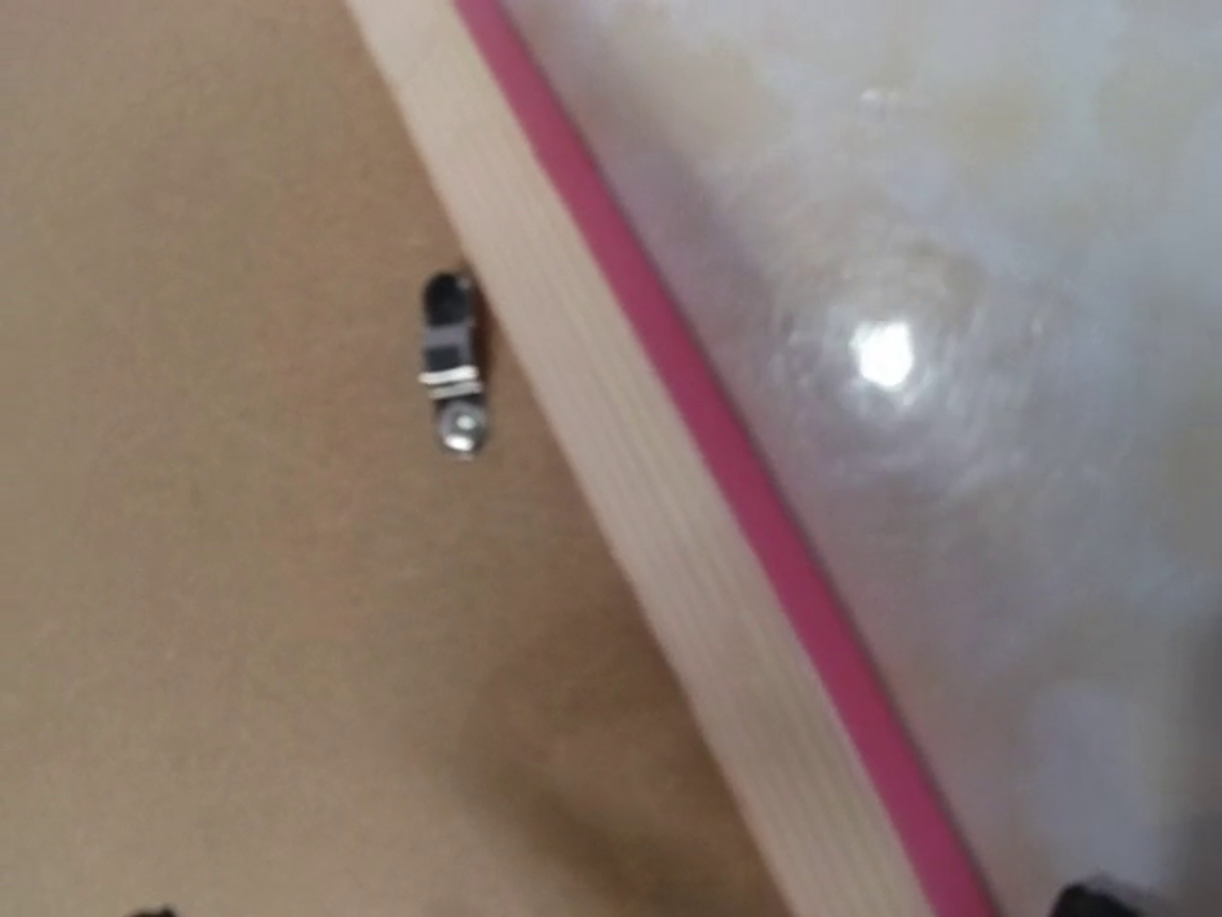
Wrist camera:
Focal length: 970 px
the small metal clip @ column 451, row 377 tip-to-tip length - 2.6 cm
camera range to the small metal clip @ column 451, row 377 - 13.5 cm
